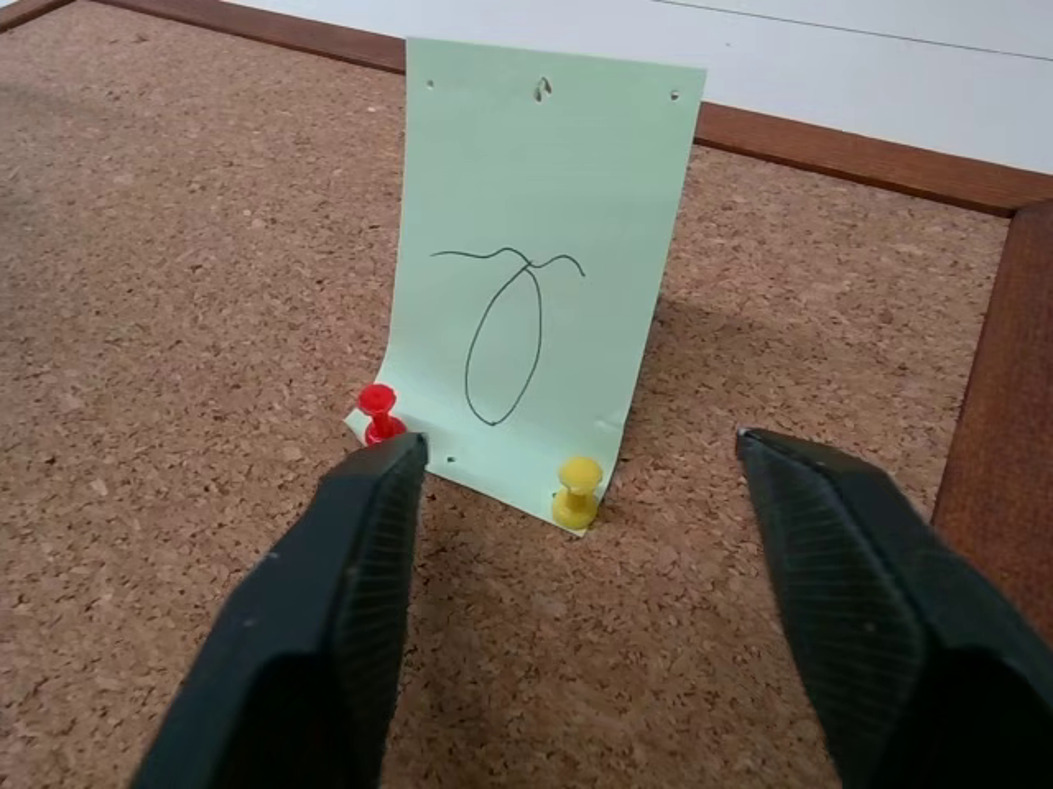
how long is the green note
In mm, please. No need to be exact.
78mm.
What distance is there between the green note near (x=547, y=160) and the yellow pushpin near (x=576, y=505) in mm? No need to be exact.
62mm.
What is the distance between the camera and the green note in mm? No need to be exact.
116mm.
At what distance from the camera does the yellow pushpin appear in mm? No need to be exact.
106mm.
